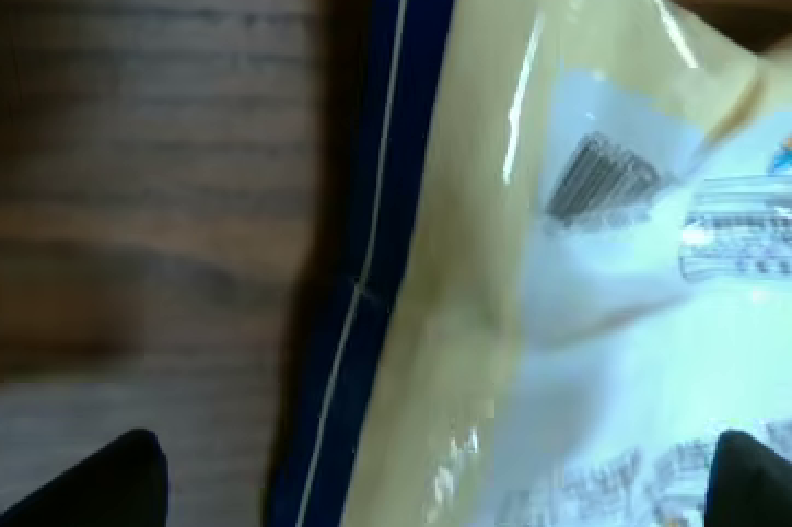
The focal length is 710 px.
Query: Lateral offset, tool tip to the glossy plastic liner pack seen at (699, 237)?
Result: right: 5.2 cm
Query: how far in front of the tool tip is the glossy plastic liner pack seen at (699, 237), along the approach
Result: 4.8 cm
